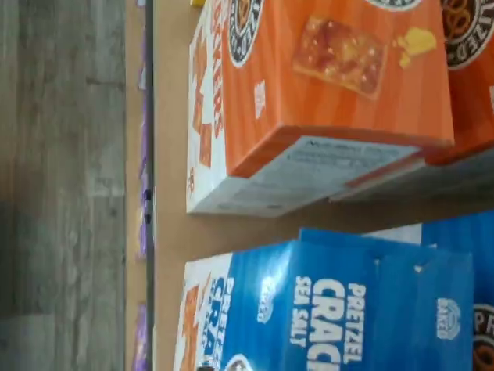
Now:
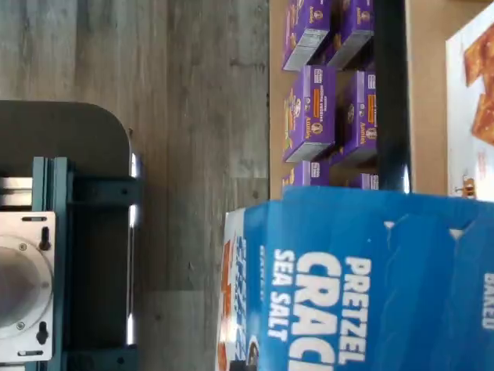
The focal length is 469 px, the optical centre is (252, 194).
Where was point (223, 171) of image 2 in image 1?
[78, 189]
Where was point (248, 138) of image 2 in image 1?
[105, 155]
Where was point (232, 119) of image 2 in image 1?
[88, 136]
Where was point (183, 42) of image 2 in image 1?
[35, 59]
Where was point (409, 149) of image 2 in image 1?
[153, 143]
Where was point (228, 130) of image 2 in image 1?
[84, 147]
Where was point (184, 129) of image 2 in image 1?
[35, 146]
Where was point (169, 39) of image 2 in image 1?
[20, 55]
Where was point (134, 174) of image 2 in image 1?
out of view
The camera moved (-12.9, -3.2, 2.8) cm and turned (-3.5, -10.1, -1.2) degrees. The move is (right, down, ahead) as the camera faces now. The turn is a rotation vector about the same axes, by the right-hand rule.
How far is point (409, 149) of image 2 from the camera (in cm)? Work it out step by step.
Same point in image 1: (153, 143)
Lens distortion: small
Without the rotation = (153, 143) rotated by (3.5, 10.1, 1.2) degrees = (238, 114)
Shift in x = 238 - 409 = -171 px
Pixels from centre = 238 - 252 = -14 px
Depth = (focal length * move right - pixels from centre * move ahead) / shift = (469 * (-12.9) - (-14) * 2.8) / (-171) = (-6050.1 - (-39.2)) / (-171) = -6010.9 / (-171) = 35.2 cm
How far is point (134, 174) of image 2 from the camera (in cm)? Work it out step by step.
Same point in image 1: out of view, so can't triangulate
Depth ≈ 72.7 cm
